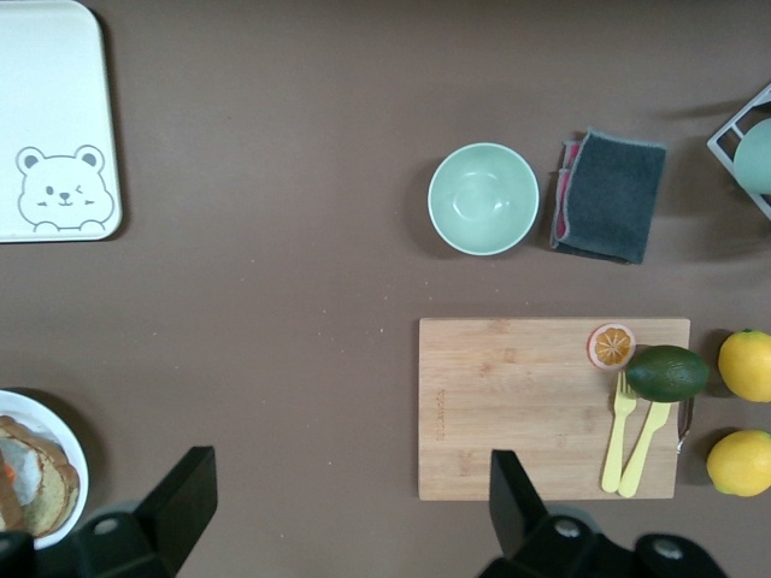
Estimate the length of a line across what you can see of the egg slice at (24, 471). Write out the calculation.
Actual span ≈ 7.7 cm
Edge pixels: (16, 439), (32, 498)
Apparent span = √((32 - 16)² + (498 - 439)²) = 61 px
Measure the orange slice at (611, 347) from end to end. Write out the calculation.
Actual span ≈ 5.8 cm
Edge pixels: (611, 323), (611, 370)
Apparent span = 370 - 323 = 47 px
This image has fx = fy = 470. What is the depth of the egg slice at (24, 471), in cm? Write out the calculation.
Distance = focal length · actual span / apparent span = 470 · 7.7 / 61 = 59.3 cm
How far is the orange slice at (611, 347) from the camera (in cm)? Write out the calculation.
Distance = focal length · actual span / apparent span = 470 · 5.8 / 47 = 58.0 cm
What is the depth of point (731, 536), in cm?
61.8
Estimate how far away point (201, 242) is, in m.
0.570
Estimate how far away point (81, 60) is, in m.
0.535
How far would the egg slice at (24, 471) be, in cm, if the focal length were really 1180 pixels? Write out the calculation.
Distance = focal length · actual span / apparent span = 1180 · 7.7 / 61 = 149.0 cm
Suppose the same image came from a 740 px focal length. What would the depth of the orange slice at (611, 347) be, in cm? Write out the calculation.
Distance = focal length · actual span / apparent span = 740 · 5.8 / 47 = 91.3 cm
